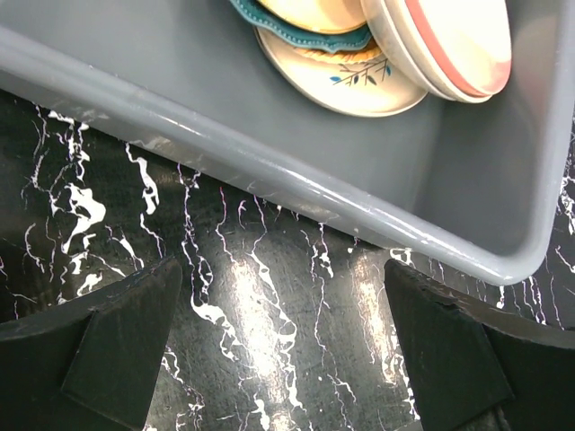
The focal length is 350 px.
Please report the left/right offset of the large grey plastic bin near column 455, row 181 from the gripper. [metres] right by 0.174 metres
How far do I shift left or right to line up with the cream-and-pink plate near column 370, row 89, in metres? right by 0.084 metres
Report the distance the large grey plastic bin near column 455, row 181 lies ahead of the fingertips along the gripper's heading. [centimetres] 18.2 centimetres
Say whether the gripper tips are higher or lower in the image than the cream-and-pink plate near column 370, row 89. lower
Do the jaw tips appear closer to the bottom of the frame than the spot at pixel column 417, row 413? no
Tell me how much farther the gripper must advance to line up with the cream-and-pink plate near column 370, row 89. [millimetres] 250 millimetres
